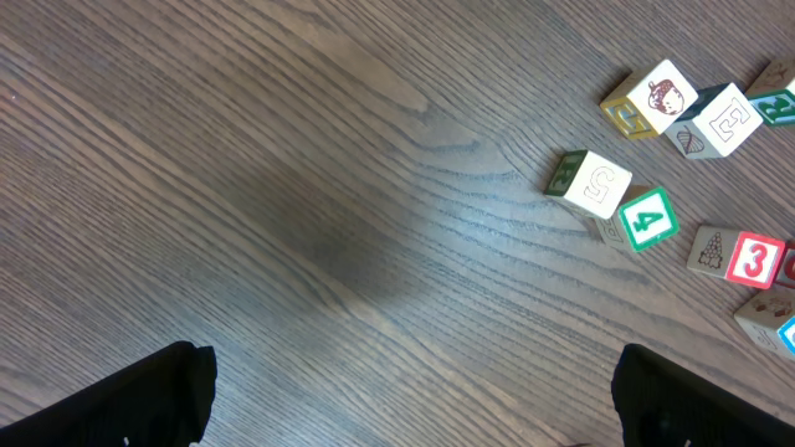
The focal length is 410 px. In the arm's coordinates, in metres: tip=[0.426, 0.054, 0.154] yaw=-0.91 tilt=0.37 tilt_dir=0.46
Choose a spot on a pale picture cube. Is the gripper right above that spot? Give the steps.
Pale picture cube: at (722, 119)
Spot straight below the gripper: (377, 255)
Error right in the image ≈ 0.193 m
Error up in the image ≈ 0.083 m
Image right, in the arm's axes = (cos(yaw), sin(yaw)) = (cos(-0.91), sin(-0.91)) = (0.614, -0.790)
Image up, in the arm's axes = (-sin(yaw), cos(yaw)) = (0.790, 0.614)
Move = error right · image right + error up · image up = 0.193 · (0.614, -0.790) + 0.083 · (0.790, 0.614) = (0.184, -0.102) m
Goal = tip + move = (0.426, 0.054) + (0.184, -0.102) = (0.610, -0.048) m
Length of the move = √(0.184² + (-0.102)²) = 0.210 m
Lined up (within 0.02 m)? 0.210 ≥ 0.02, so no
